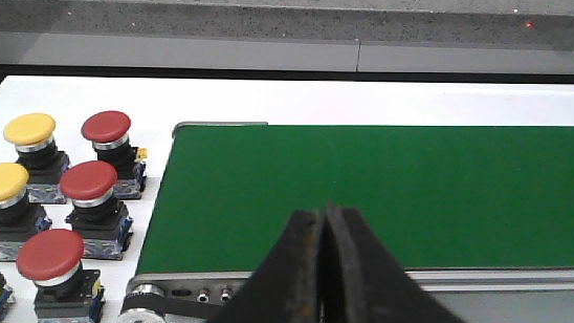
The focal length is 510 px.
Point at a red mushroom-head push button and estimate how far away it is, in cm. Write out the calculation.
Position in the image: (48, 258)
Edge pixels: (50, 230), (50, 284)
Span in pixels = 284 - 230 = 54 px
Actual span ≈ 3.6 cm
Distance = focal length × actual span / span in pixels = 510 × 3.6 / 54 = 34.0 cm
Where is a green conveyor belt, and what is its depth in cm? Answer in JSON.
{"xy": [464, 197], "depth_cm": 37.8}
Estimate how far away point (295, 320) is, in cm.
7.0
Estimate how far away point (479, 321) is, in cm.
37.1
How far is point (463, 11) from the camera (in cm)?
57.5
